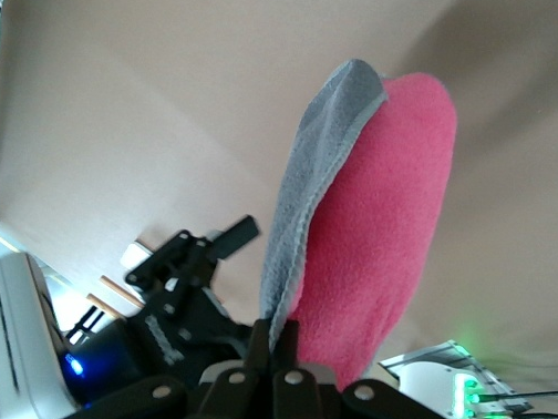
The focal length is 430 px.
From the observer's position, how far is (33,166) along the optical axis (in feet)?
2.984

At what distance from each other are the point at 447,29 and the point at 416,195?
0.320m

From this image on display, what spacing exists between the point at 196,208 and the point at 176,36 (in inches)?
12.51

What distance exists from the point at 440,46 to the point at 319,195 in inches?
14.68

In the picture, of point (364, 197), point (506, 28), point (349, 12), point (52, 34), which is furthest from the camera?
point (52, 34)

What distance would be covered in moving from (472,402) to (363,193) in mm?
766

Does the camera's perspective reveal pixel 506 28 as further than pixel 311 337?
Yes

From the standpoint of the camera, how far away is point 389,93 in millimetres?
227

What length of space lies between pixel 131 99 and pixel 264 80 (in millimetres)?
242

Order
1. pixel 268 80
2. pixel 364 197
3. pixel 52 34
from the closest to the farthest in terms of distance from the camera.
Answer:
pixel 364 197 → pixel 268 80 → pixel 52 34

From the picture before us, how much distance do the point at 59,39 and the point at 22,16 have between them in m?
0.065

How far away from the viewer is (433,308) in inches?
28.37

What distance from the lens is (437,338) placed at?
0.767 metres

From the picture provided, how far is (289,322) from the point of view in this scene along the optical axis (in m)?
0.155

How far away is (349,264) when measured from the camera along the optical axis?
0.181m

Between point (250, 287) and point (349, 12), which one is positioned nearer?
point (349, 12)

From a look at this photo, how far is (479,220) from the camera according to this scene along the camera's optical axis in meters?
0.572

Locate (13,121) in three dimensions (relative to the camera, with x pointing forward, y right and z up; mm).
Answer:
(836, -503, 168)

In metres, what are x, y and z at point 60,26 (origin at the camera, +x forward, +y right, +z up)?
(0.644, -0.326, 0.274)

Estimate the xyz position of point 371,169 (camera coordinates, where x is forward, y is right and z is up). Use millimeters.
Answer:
(198, 44, 19)

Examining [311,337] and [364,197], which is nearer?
[311,337]

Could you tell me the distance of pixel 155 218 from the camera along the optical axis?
2.826 ft

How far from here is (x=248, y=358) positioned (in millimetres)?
133
